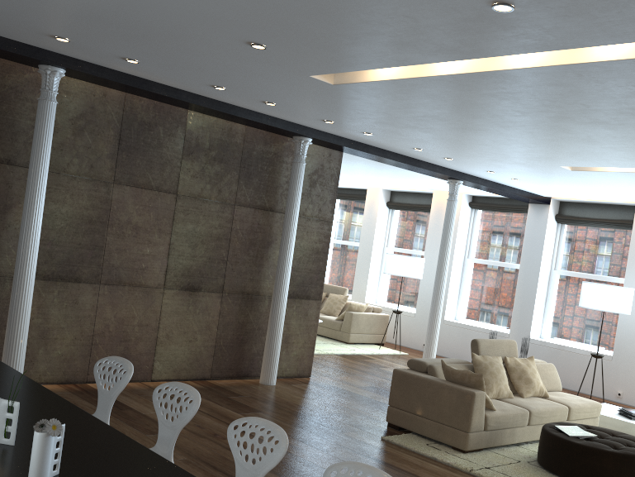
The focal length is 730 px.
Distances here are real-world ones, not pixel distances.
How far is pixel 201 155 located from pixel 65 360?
2524mm

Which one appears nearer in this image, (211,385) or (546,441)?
(546,441)

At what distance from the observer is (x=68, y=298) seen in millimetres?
7107

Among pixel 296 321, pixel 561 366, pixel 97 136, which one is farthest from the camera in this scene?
pixel 561 366

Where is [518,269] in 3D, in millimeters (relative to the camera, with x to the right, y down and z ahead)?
(3496, 532, 12640)

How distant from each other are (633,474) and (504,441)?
50.8 inches

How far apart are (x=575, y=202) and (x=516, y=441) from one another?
19.7 ft

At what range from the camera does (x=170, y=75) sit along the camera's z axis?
665 centimetres

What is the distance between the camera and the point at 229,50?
17.8ft

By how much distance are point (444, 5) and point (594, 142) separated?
3.54 meters

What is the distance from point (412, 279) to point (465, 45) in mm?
10210

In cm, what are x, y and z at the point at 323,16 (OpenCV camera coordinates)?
(3, -127, 428)

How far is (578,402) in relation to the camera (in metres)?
7.99

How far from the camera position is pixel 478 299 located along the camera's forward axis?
13173 millimetres

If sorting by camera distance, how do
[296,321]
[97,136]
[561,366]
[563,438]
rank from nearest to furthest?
[563,438]
[97,136]
[296,321]
[561,366]

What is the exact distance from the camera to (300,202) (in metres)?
8.95

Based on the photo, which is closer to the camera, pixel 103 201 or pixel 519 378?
pixel 103 201

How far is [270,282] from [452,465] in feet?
11.3

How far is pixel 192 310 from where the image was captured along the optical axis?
8050 mm

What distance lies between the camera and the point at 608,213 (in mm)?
11483

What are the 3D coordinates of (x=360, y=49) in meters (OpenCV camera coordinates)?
(0.28, -1.23, 4.83)

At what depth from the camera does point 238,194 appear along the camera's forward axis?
8321mm

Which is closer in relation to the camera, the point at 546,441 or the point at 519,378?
the point at 546,441
